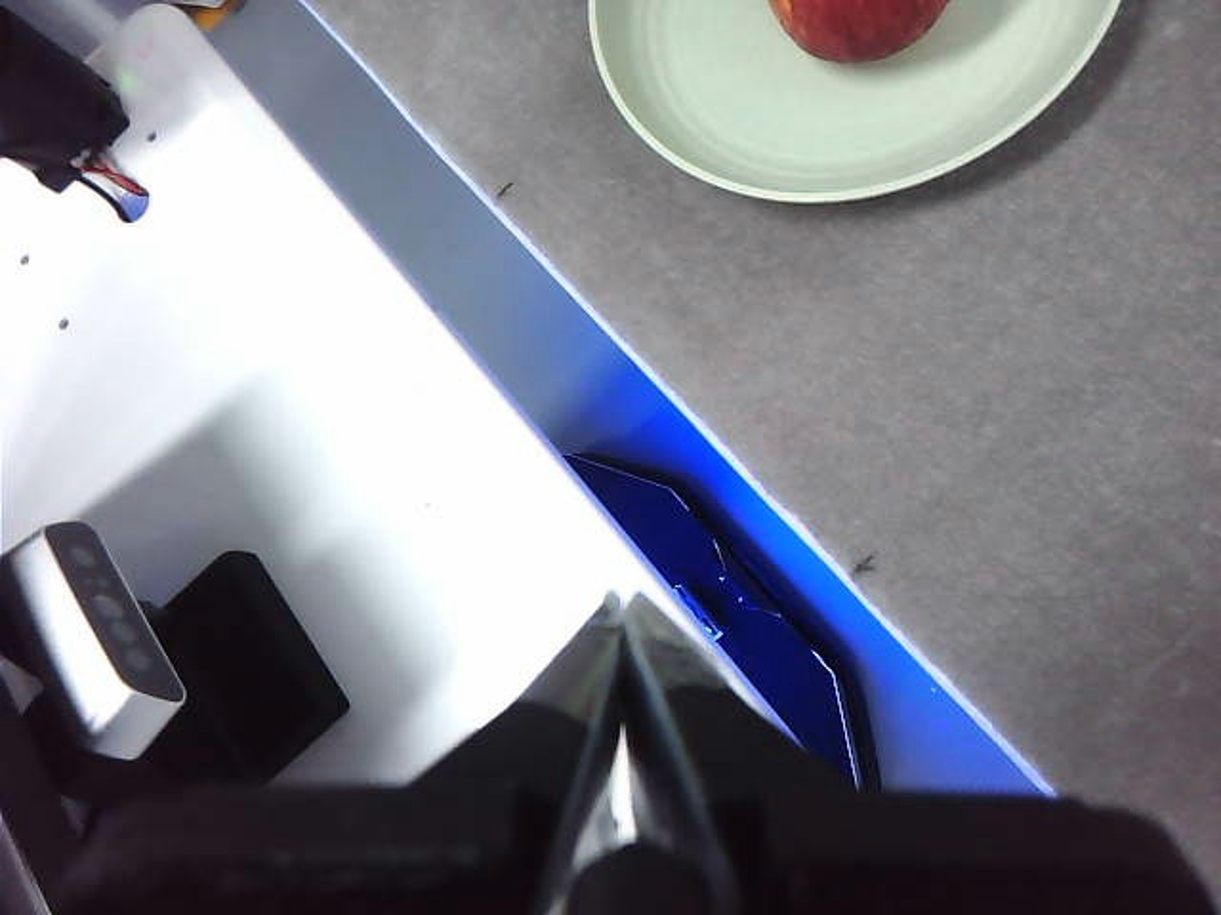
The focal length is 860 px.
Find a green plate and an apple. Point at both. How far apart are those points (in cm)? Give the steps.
Green plate: pixel (773, 122), depth ≈ 34.5 cm
Apple: pixel (836, 29), depth ≈ 30.7 cm
Gap in the image plane ≈ 2.4 cm
Depth gap = 34.5 - 30.7 = 3.8 cm
Total distance = √(gap in the image plane² + depth gap²) = √(2.4² + 3.8²) = 4.5 cm
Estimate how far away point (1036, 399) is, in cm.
29.9
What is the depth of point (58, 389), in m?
0.42
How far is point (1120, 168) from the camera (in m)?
0.31
